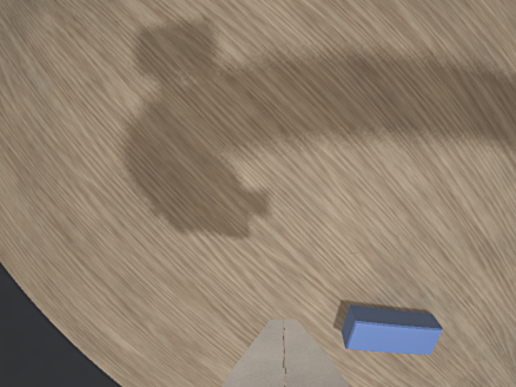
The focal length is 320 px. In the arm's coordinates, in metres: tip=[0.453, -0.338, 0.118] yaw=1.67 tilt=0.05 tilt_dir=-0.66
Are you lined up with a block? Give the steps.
Block: pixel (390, 331)
Spot straight below the gripper: (286, 254)
Error right in the image: about 0.089 m
Error up in the image: about -0.063 m
Image right, in the arm's axes = (cos(yaw), sin(yaw)) = (cos(1.67), sin(1.67)) = (-0.099, 0.995)
Image up, in the arm's axes = (-sin(yaw), cos(yaw)) = (-0.995, -0.099)
Move = error right * image right + error up * image up = 0.089 * (-0.099, 0.995) + (-0.063) * (-0.995, -0.099) = (0.054, 0.095) m
Target = tip + move = (0.453, -0.338) + (0.054, 0.095) = (0.507, -0.243) m
Distance to move = sqrt(0.054^2 + 0.095^2) = 0.109 m
Lined up (within 0.02 m)? 0.109 >= 0.02, so no
